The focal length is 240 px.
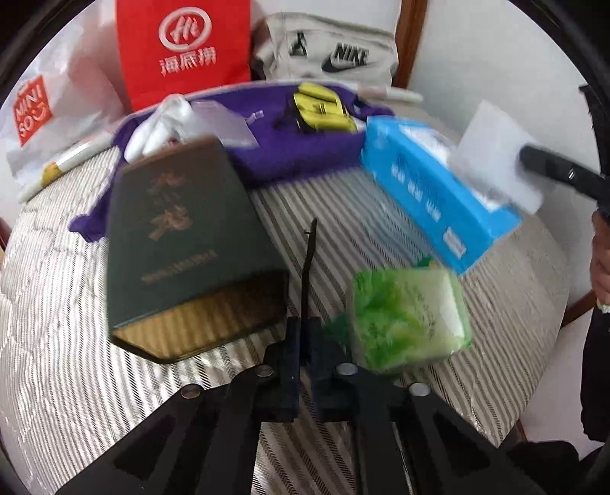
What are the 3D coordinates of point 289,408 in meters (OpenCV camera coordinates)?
(-0.004, 0.046, 0.065)

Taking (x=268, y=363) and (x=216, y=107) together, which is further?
(x=216, y=107)

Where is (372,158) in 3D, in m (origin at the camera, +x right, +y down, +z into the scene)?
(0.070, -0.105, 0.206)

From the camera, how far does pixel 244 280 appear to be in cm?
8.0

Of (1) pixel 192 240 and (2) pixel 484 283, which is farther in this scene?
(2) pixel 484 283

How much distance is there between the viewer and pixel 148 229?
8.6 centimetres

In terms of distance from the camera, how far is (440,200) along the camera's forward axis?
0.151 meters

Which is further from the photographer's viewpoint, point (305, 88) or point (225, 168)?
point (305, 88)

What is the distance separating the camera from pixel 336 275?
0.514ft

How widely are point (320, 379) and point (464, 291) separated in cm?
15.4

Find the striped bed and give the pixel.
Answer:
(57,342)

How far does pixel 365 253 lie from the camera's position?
0.553 feet

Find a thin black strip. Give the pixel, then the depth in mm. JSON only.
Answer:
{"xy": [310, 248], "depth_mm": 165}

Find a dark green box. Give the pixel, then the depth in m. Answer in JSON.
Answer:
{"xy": [183, 243], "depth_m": 0.083}

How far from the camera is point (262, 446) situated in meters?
0.097

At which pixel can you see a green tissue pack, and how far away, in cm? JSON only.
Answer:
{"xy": [408, 316], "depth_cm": 11.5}

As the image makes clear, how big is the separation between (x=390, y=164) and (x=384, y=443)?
0.675 ft

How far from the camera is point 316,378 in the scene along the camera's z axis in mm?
77

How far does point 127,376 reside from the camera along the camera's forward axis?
0.340ft

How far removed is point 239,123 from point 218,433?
0.918ft

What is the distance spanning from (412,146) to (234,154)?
144 mm
